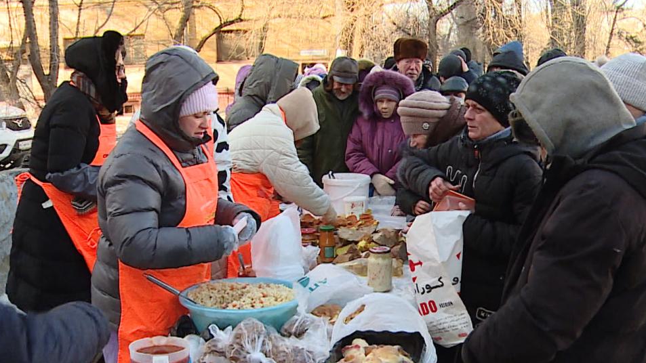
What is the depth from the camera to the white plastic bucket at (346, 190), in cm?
448.8
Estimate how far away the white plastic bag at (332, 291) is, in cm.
295.3
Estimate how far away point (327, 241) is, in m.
3.814
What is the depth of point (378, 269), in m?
3.137
